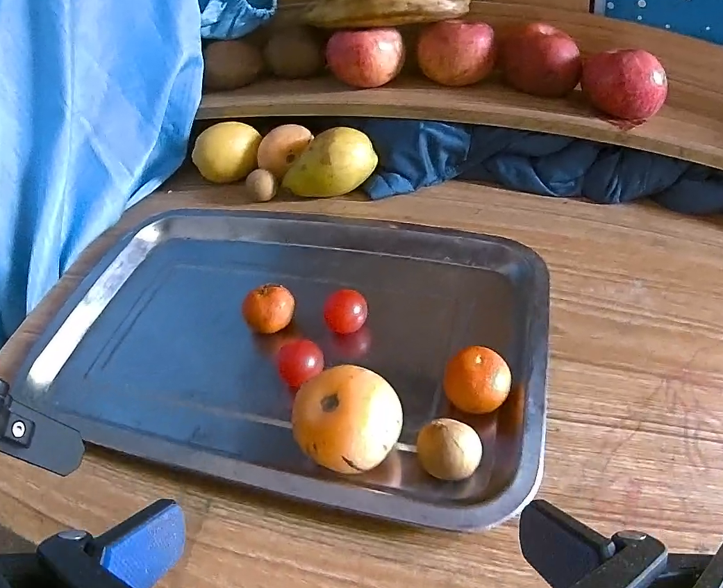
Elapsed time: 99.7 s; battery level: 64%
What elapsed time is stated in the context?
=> The stated elapsed time is 99.7 s.
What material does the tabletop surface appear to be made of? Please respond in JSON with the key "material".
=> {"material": "wood or a wood-effect material"}
From where this photo was taken, how far away is the pear at pixel (333, 162)? Measure in cm.
=> Around 37.9 cm.
What is the distance between the camera and the dark cloth at pixel (589, 169)? Measure in cm.
=> Around 38.0 cm.
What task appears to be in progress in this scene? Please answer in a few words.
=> Sorting or arranging fruit
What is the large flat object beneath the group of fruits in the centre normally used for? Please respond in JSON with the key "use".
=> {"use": "holding, carrying or serving food and other items"}
